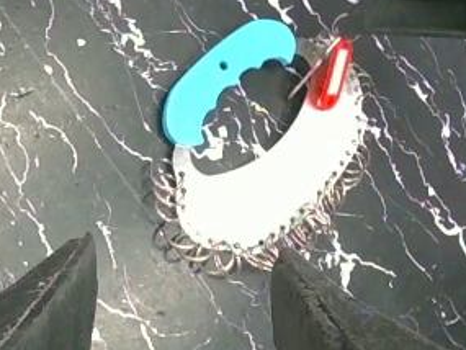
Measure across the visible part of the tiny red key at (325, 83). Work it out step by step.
Real span ≈ 5.0 cm
Endpoints: (315, 109), (344, 38)
Span in the image = √((344 − 315)² + (109 − 38)²) = 77 px
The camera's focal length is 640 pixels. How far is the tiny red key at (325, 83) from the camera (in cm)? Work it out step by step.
Depth = focal length × real span ÷ span in the image = 640 × 5.0 ÷ 77 = 41.6 cm
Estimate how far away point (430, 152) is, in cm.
50.2
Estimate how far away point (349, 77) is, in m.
0.46
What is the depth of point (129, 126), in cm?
37.3
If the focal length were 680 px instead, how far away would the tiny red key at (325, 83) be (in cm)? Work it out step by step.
Depth = focal length × real span ÷ span in the image = 680 × 5.0 ÷ 77 = 44.2 cm
